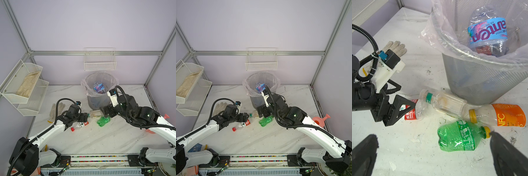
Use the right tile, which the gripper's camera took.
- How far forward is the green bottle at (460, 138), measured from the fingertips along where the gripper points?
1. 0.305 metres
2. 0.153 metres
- 2. 0.153 metres
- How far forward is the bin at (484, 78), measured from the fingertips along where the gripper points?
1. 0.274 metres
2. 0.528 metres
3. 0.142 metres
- 3. 0.142 metres
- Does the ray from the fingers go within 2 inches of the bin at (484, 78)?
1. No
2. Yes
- 1. No
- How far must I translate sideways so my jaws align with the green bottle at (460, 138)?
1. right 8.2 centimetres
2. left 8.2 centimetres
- 1. right 8.2 centimetres
